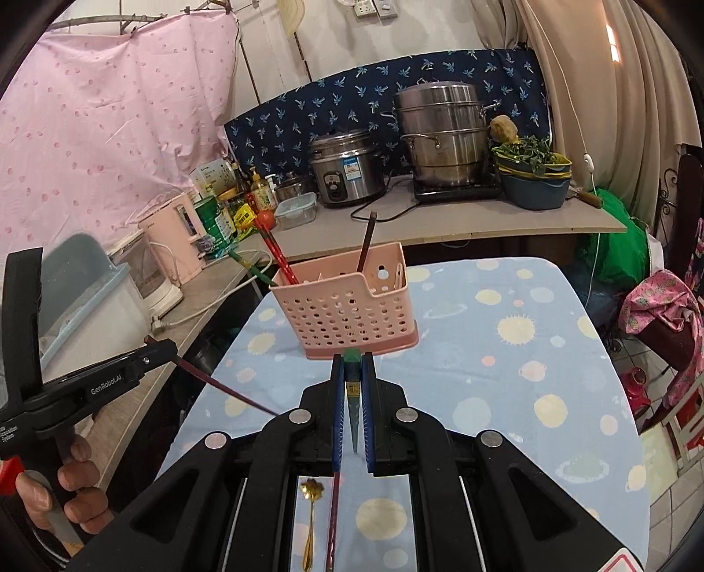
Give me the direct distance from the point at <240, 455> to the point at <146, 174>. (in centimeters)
102.4 centimeters

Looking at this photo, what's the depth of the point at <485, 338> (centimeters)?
Around 36.7 centimeters.

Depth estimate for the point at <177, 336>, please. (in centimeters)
Looks like 48.1 centimeters.

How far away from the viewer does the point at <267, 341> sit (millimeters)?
It's 509 millimeters away.

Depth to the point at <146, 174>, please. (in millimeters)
I'd say 668 millimeters.

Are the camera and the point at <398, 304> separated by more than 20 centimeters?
Yes.

